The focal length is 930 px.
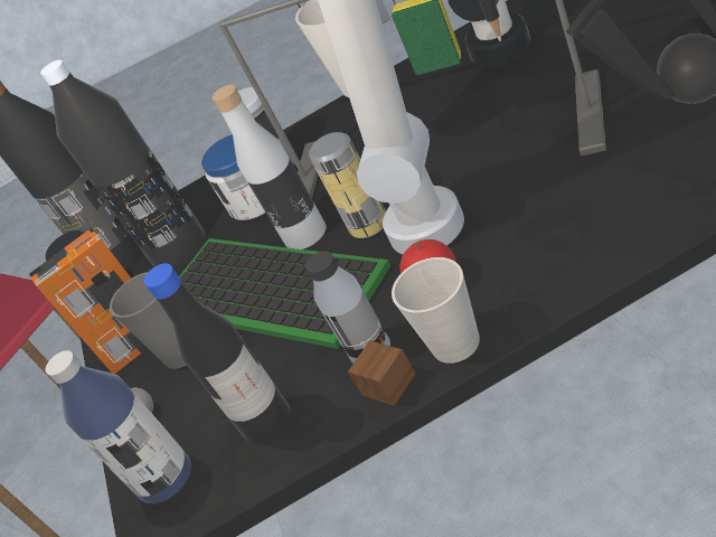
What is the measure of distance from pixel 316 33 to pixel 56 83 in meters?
0.325

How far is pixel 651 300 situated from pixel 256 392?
129.2cm

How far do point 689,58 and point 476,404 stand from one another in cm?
121.7

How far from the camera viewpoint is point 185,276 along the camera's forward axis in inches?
48.31

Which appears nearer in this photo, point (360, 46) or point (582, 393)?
point (360, 46)

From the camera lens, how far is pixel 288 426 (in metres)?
0.988

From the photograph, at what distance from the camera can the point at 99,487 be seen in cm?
225.4

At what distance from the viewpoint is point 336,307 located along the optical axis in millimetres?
946

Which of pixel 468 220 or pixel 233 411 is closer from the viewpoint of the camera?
pixel 233 411

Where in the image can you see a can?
(344,185)

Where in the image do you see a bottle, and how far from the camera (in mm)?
(120, 429), 911 mm

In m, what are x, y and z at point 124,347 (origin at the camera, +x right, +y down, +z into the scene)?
(-0.292, 0.099, 1.158)

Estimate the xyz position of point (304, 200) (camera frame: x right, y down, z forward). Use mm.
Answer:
(-67, -85, 1167)

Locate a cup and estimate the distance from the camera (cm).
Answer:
(147, 320), 106.0 cm

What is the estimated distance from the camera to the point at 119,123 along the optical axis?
3.804 ft

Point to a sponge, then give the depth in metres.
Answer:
(426,35), 1.091 metres

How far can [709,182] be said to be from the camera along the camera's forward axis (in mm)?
1004

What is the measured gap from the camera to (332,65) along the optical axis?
1.106 metres

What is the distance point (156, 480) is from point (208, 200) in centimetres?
52.1

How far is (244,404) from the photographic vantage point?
0.945m
